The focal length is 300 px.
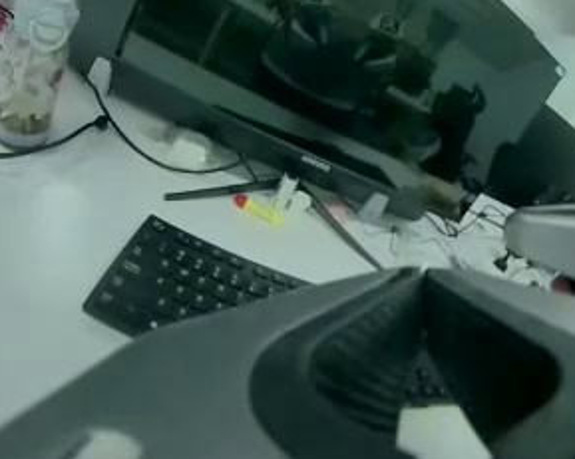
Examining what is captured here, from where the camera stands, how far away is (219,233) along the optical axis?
1.385 ft

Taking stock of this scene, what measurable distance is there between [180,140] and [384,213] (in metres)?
0.427

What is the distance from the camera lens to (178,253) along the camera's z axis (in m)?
0.333

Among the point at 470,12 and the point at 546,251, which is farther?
the point at 470,12

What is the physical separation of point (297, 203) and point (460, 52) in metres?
0.350

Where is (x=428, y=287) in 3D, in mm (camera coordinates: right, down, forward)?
(50, 24, 108)

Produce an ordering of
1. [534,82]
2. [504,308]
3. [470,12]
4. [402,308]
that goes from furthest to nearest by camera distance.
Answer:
[534,82] > [470,12] > [402,308] > [504,308]

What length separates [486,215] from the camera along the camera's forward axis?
2.947ft

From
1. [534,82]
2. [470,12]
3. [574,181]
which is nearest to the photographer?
[470,12]

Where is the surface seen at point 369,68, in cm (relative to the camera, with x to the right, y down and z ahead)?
(9.5, -20.6, 34.4)

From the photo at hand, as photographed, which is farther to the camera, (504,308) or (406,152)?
(406,152)

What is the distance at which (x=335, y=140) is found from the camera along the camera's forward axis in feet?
1.363

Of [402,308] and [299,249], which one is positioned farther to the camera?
[299,249]

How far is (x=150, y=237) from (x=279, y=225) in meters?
0.200

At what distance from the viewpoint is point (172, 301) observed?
299mm

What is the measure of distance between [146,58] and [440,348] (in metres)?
0.434

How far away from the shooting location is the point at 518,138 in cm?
40.0

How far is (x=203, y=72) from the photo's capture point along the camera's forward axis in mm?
368

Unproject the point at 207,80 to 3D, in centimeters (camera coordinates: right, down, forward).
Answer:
(-11.3, -18.0, 37.5)

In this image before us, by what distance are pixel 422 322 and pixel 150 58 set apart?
0.419 m

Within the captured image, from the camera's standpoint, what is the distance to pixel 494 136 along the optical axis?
39.9 cm

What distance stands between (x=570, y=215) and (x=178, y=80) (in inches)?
17.18

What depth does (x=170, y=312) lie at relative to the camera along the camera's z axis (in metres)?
0.290
